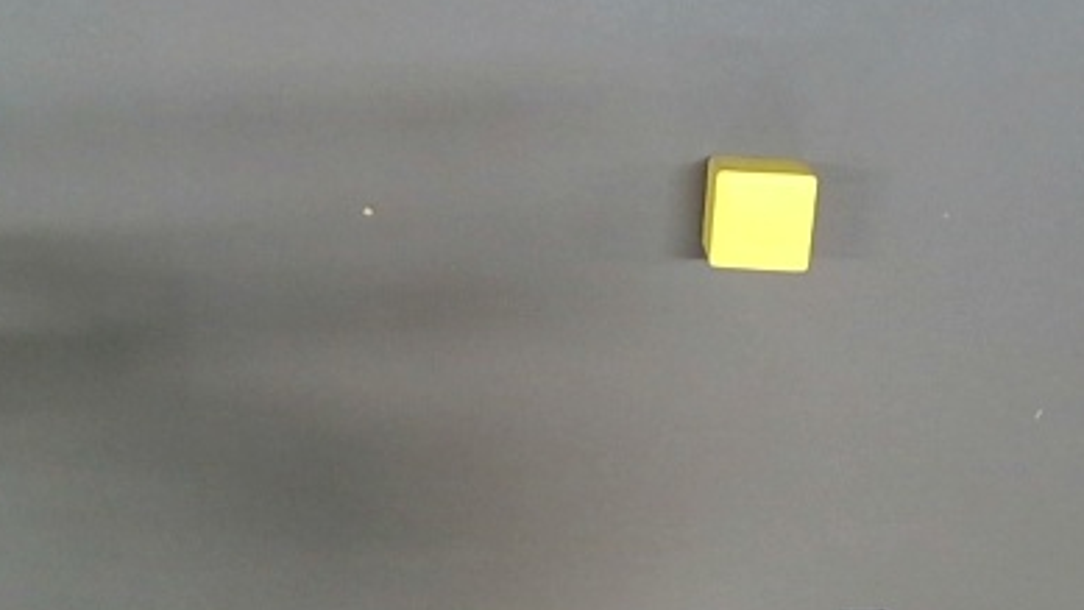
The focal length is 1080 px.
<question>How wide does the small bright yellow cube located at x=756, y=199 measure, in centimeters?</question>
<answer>5.2 centimeters</answer>
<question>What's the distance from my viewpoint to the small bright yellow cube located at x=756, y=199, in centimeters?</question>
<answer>53.4 centimeters</answer>
